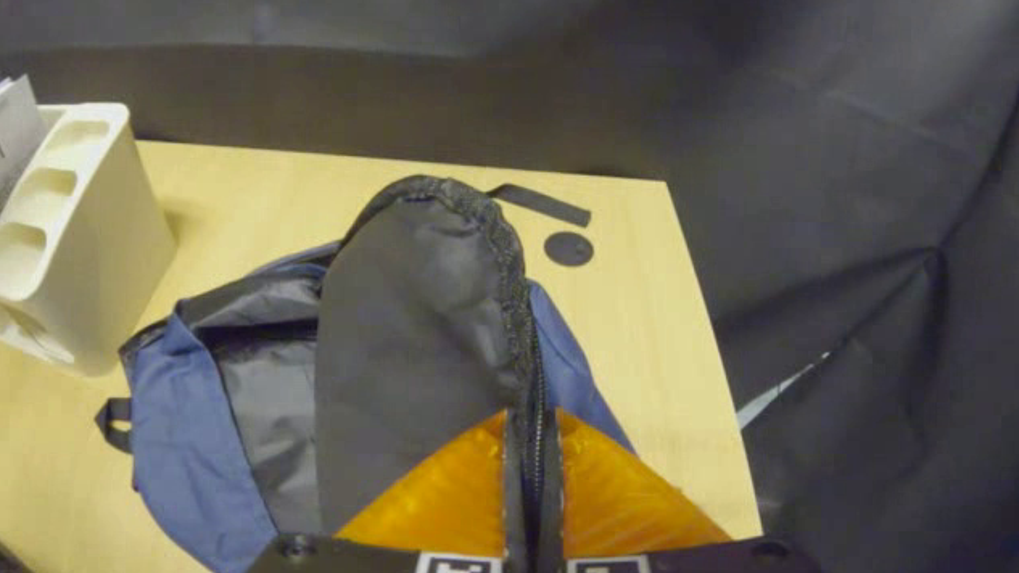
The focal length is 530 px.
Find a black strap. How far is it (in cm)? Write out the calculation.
Location: (556, 205)
Edges: (495, 188), (590, 220)
Size in pixels = sqrt((590 - 495)^2 + (220 - 188)^2) = 100 px
Physical size: about 12.7 cm
Depth = focal length * physical size / size in pixels = 530 * 12.7 / 100 = 67.3 cm
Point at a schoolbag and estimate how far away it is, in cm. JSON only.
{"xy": [290, 451], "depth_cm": 37.1}
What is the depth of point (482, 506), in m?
0.091
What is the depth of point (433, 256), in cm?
18.1
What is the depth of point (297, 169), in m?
0.674
